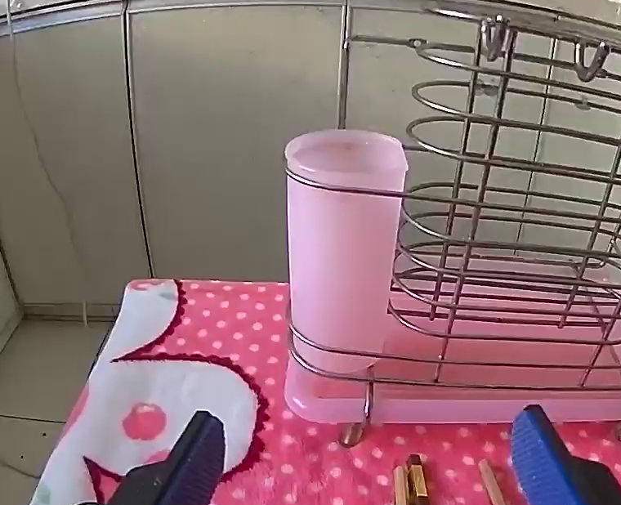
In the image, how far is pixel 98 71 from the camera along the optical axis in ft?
2.718

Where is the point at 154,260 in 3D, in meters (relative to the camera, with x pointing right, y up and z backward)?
(-0.331, -0.013, -1.031)

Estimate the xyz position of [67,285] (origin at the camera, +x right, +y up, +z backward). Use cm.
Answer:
(-56.2, -6.7, -106.1)

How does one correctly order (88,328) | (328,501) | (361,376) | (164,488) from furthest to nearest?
(88,328) → (361,376) → (328,501) → (164,488)

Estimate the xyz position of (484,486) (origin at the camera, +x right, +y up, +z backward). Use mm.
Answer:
(100, -137, -258)

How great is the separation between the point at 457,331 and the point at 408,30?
662mm

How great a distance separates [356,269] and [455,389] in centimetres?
9.9

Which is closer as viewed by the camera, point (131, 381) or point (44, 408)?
point (131, 381)

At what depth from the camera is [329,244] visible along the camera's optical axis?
0.243 metres

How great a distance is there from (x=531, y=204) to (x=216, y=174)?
0.642 meters

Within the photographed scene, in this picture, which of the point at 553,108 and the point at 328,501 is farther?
the point at 553,108

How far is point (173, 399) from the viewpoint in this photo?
0.318 meters

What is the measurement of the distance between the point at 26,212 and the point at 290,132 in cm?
59.3

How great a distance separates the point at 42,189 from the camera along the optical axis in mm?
938

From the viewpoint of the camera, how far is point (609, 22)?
76.6 centimetres

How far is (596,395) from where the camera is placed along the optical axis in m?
0.270

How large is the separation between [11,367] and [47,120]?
0.542 metres

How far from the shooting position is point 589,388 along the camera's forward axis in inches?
10.62

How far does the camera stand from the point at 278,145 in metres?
0.917

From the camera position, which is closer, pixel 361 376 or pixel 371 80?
pixel 361 376

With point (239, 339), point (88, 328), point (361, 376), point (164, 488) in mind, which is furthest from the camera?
point (88, 328)

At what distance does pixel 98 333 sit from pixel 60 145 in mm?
445

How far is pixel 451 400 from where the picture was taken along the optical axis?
0.272 metres
